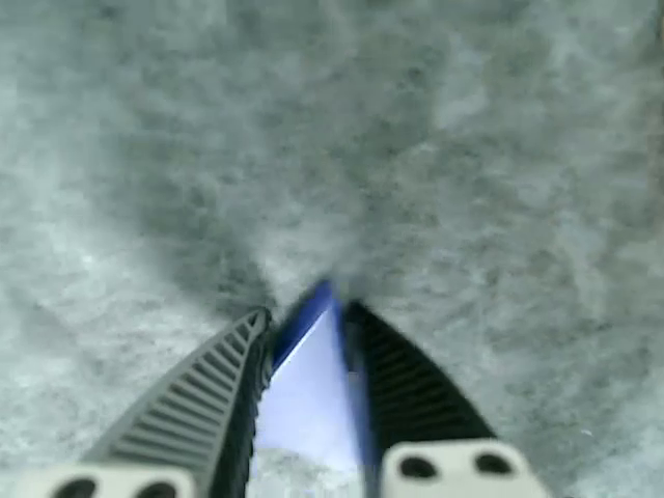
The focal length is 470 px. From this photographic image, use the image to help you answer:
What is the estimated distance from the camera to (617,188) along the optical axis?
0.110 meters

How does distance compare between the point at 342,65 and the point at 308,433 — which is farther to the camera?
the point at 308,433

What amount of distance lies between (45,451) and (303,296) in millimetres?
95

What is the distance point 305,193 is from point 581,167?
0.201 ft

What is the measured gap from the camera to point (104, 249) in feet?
0.334

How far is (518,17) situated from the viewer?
8.5 centimetres

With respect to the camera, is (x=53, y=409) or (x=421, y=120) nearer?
(x=421, y=120)

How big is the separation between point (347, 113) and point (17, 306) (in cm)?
8.5

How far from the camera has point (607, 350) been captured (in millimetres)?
150

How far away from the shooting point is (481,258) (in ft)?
0.385

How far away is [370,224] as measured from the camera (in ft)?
0.352

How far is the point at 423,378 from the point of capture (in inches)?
3.79

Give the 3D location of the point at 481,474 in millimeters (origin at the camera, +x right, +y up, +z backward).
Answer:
(24, -35, -72)

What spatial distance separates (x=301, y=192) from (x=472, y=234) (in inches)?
1.69

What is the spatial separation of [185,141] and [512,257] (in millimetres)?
82

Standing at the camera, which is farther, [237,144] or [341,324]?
[341,324]

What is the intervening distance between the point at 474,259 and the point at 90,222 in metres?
0.088

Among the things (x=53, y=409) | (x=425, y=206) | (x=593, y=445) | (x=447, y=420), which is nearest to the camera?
(x=447, y=420)

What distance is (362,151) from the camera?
0.097 m

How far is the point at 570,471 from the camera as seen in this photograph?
190 mm

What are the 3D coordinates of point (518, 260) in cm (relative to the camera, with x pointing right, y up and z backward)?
(5.0, -0.4, -11.9)

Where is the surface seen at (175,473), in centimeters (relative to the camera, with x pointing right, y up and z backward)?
(-2.2, -3.5, -7.1)

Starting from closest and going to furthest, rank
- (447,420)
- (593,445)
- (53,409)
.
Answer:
1. (447,420)
2. (53,409)
3. (593,445)
